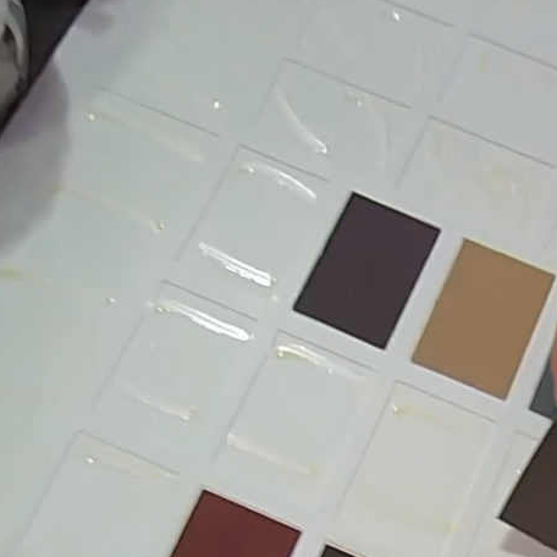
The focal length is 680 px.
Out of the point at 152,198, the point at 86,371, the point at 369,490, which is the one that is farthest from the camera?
the point at 152,198

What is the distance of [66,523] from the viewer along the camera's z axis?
11.80 inches

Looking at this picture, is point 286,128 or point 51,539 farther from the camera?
point 286,128

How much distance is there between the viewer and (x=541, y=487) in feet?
0.846

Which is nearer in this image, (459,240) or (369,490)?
(369,490)

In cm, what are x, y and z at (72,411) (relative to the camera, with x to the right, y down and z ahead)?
(-9.1, 6.2, 32.1)

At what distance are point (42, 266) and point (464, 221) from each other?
0.660 ft

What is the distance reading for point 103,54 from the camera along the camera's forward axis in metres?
0.405

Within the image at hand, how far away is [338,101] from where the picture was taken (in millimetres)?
377

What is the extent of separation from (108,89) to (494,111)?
196 millimetres

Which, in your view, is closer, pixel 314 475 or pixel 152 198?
pixel 314 475

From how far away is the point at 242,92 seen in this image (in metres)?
0.386

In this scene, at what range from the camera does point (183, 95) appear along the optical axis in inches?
15.33

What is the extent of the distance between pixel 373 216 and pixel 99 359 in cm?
14.7

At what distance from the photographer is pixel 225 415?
313 millimetres

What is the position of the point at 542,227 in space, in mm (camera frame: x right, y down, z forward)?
(130, -25, 334)

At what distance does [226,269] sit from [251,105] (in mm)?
89

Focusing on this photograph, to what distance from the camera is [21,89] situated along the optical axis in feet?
1.298

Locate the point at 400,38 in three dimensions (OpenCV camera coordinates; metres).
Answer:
(0.067, -0.122, 0.391)

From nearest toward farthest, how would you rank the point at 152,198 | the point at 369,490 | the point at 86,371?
1. the point at 369,490
2. the point at 86,371
3. the point at 152,198

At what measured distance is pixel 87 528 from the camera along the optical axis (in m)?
0.297

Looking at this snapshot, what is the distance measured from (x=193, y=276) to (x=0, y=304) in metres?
0.087

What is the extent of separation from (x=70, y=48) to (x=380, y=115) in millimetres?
164
